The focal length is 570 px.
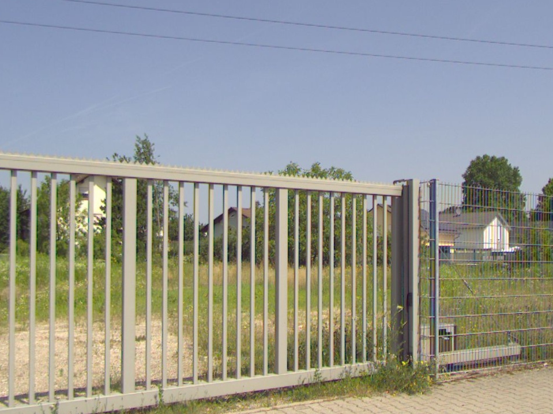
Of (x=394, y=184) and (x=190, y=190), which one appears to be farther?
(x=394, y=184)

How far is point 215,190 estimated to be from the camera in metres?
5.20

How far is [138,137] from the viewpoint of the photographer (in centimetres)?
4861

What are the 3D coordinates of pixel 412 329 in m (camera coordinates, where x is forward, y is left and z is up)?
(6.11, -1.48, -1.28)

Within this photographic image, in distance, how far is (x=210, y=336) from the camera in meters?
8.18

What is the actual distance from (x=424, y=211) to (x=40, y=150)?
385 centimetres

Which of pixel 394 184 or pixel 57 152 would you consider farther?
pixel 394 184

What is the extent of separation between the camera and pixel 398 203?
620cm

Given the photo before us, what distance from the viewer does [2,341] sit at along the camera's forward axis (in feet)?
28.7

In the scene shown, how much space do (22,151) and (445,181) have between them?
4231mm

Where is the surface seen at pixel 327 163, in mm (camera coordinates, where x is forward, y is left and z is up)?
(36240, -3222, 2601)

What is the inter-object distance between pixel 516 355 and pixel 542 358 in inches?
11.8

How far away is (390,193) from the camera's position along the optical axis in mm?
6286

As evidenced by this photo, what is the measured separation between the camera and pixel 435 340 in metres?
6.51

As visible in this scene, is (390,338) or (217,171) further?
(390,338)

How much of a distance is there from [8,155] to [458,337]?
583 centimetres

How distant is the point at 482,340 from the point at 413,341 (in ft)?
4.47

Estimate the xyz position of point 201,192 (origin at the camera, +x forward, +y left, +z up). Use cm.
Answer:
(507, 67, 12)

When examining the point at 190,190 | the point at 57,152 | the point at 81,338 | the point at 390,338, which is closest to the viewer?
the point at 57,152

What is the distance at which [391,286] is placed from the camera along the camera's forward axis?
6.19m

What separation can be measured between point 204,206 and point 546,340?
503 centimetres

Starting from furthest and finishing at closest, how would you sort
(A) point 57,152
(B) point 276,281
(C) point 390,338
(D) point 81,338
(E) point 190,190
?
(D) point 81,338, (C) point 390,338, (B) point 276,281, (E) point 190,190, (A) point 57,152

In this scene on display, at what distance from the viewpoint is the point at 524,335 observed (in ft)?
24.1
